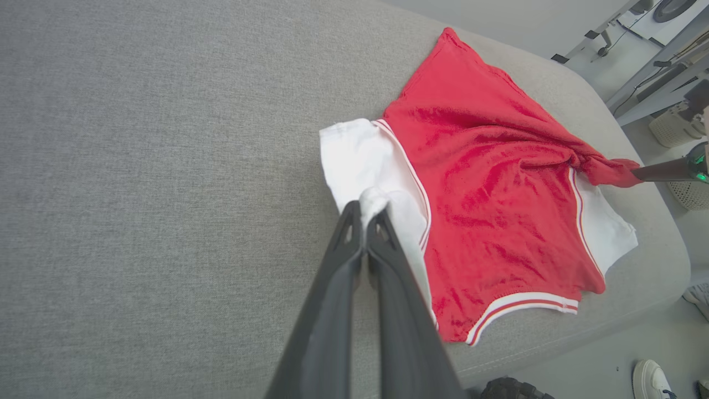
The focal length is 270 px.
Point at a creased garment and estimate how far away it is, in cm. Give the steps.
Pixel: (487, 183)
Endpoints: (405, 86), (580, 300)
Apparent span = sqrt((580 - 405)**2 + (300 - 86)**2) = 276 px
Physical span ~ 30.2 cm
Depth = focal length * physical span / apparent span = 270 * 30.2 / 276 = 29.5 cm
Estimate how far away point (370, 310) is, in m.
0.205
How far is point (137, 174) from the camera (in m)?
0.181
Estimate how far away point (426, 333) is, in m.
0.058
